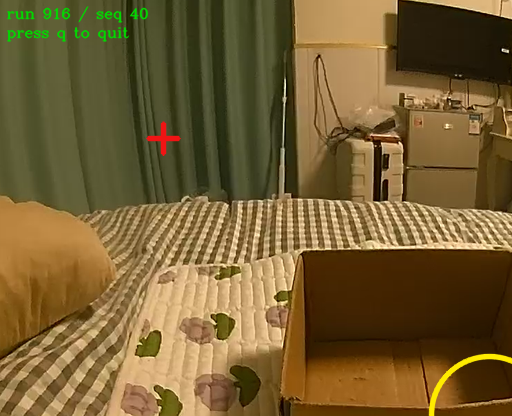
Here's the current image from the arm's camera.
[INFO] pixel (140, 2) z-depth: 225.3 cm
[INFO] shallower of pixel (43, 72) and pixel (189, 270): Pixel (189, 270)
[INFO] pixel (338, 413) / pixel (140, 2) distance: 255.8 cm
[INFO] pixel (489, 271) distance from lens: 37.0 cm
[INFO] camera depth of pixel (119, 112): 220.7 cm
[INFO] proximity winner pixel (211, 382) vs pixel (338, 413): Pixel (338, 413)
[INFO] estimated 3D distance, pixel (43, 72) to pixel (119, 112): 82.7 cm
